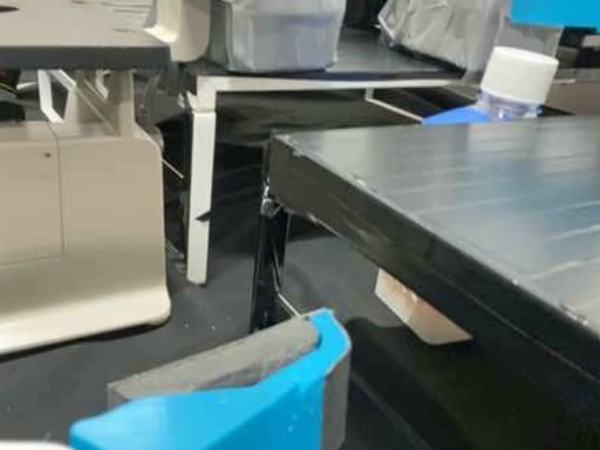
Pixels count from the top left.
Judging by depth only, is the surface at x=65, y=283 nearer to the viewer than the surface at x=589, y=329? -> No.
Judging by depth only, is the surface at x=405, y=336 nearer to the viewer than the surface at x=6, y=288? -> No.
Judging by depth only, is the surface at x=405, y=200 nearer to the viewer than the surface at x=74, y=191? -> Yes.
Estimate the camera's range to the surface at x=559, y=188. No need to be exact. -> Looks like 255mm.
